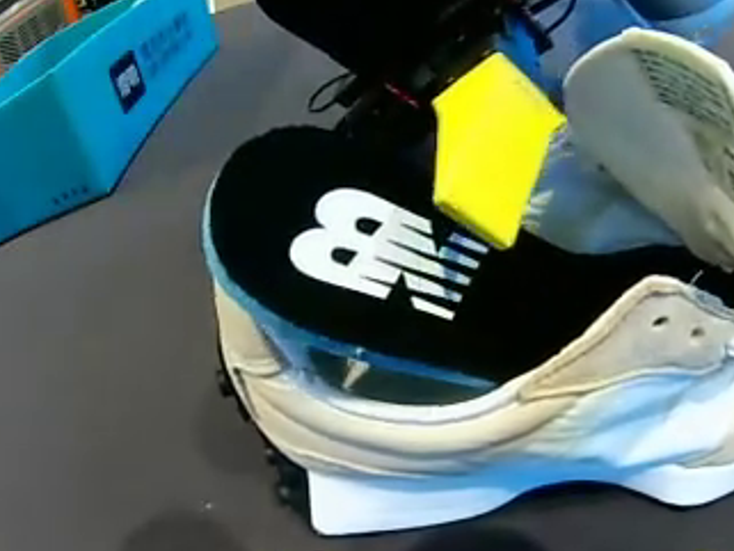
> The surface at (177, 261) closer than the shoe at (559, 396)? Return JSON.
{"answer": false}
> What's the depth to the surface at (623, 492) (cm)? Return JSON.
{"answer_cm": 16.3}
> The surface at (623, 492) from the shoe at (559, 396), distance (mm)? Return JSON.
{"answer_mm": 99}
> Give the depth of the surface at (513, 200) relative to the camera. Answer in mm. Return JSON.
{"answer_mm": 106}
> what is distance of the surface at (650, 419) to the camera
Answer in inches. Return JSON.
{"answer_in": 4.8}
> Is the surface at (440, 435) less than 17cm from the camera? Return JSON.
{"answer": true}
